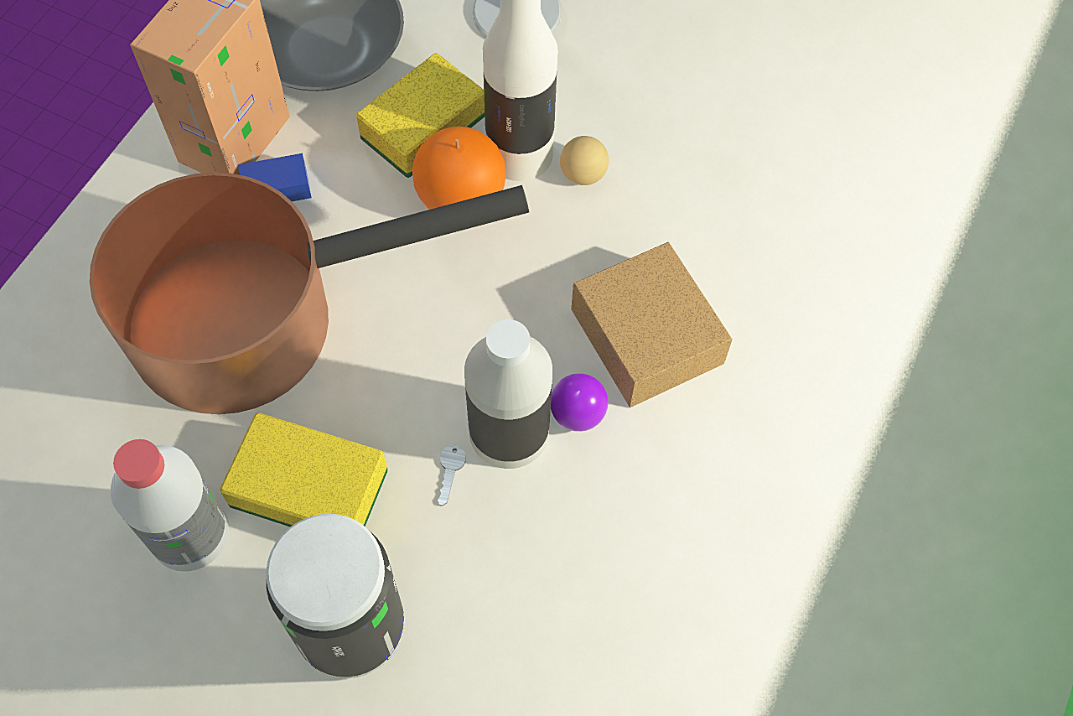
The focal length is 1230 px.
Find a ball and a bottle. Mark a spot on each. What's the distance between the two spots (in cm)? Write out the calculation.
Ball: at (578, 402), depth ≈ 94.9 cm
Bottle: at (508, 396), depth ≈ 86.5 cm
Difference in the image plane ≈ 5.3 cm
Depth difference = 94.9 - 86.5 = 8.4 cm
Distance = √(difference in the image plane² + depth difference²) = √(5.3² + 8.4²) = 9.9 cm
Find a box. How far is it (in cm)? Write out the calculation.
Position in the image: (650, 324)
Opposite edges: (616, 264), (685, 380)
Size in pixels = √((685 - 616)² + (380 - 264)²) = 135 px
True size ≈ 10.9 cm
Distance from the camera = focal length · true size / size in pixels = 1230 · 10.9 / 135 = 99.3 cm
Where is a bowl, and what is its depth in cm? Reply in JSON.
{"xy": [331, 39], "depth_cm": 115.8}
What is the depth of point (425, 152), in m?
1.027
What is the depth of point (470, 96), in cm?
109.1
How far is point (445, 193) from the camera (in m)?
1.020
